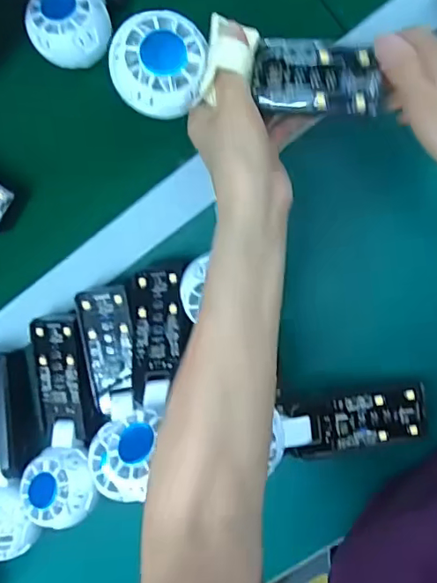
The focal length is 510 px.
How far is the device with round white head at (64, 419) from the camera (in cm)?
42.7
